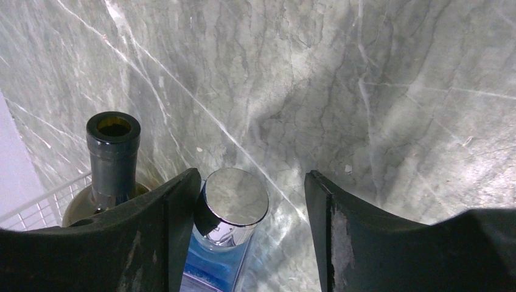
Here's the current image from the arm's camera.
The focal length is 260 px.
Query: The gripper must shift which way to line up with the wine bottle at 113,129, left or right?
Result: left
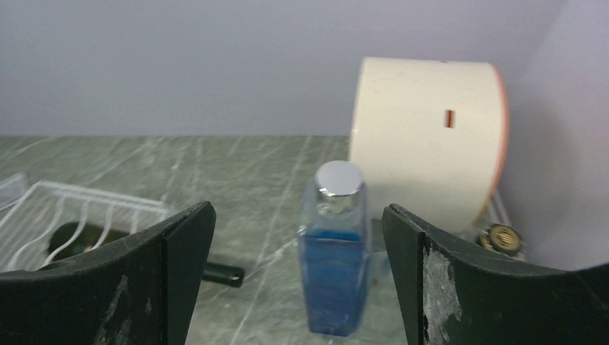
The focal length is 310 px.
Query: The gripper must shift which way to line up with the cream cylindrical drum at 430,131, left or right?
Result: right
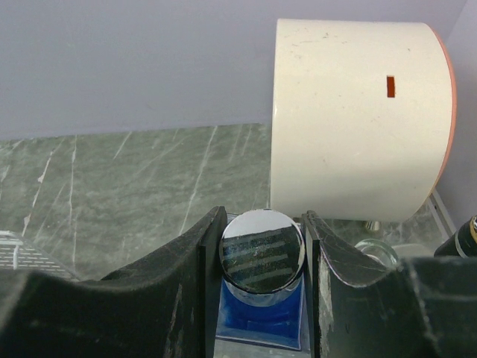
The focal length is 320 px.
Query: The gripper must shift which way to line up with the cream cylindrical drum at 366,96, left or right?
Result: right
